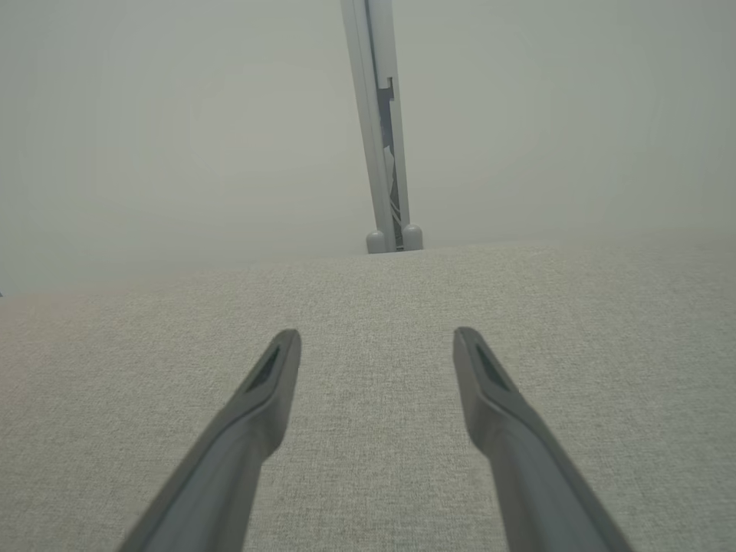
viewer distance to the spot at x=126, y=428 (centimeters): 25.6
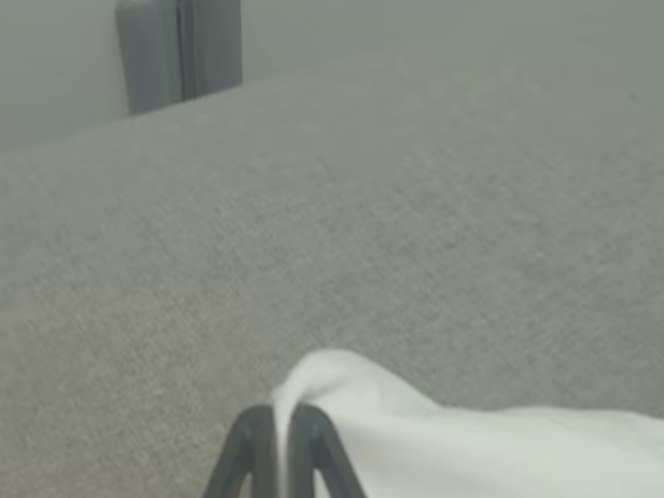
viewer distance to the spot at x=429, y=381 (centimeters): 20.6
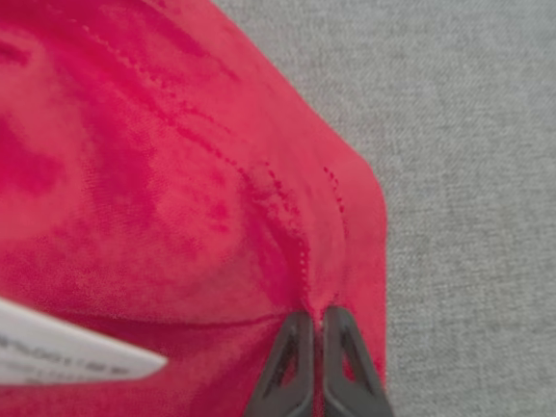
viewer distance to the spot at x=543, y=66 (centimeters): 11.7
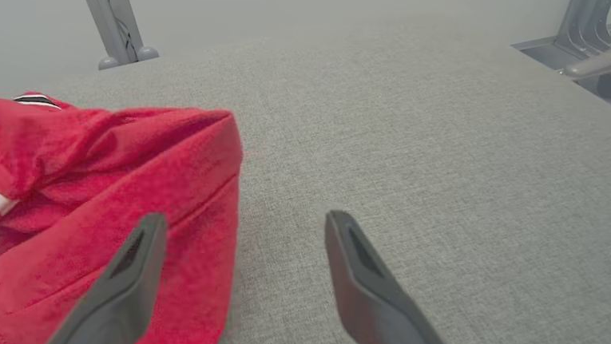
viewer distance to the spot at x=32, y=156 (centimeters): 15.6
